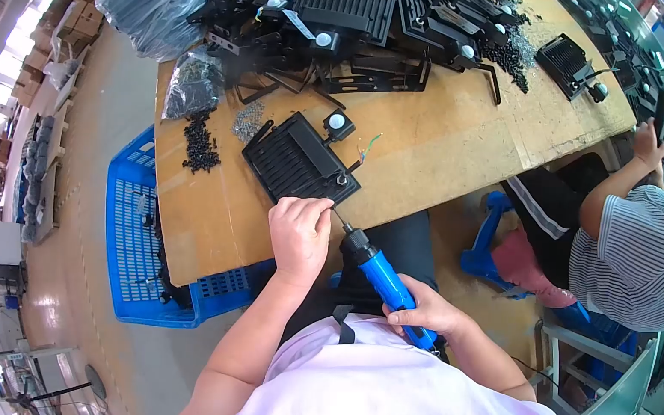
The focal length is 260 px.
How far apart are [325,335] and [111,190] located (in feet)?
2.96

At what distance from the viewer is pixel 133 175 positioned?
32.09 inches

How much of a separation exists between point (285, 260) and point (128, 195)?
2.769 feet

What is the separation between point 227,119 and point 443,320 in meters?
0.54

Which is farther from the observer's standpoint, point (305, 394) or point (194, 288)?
point (194, 288)

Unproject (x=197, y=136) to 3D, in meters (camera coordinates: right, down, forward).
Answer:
(-0.287, -0.155, 0.500)

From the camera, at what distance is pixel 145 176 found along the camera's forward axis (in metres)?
0.88

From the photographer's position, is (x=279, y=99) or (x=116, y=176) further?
(x=116, y=176)

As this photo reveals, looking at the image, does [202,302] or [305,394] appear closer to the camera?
[305,394]

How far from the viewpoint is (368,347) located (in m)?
0.31

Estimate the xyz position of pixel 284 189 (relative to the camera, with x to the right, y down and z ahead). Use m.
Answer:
(-0.077, -0.030, 0.424)

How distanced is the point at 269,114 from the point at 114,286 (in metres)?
0.73

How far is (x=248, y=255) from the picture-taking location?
0.44m

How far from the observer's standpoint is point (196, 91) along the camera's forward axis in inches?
18.77

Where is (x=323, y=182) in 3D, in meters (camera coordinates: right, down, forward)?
(-0.013, -0.039, 0.410)

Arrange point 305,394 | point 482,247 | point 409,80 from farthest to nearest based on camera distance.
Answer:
point 482,247 > point 409,80 > point 305,394

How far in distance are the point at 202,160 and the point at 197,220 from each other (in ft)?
0.40

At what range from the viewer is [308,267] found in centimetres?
33.8

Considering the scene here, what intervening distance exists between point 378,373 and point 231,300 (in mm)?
564

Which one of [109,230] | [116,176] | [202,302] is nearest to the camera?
[202,302]

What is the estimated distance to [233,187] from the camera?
0.46 meters

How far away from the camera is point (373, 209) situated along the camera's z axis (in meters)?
0.41

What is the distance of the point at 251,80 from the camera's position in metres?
0.47
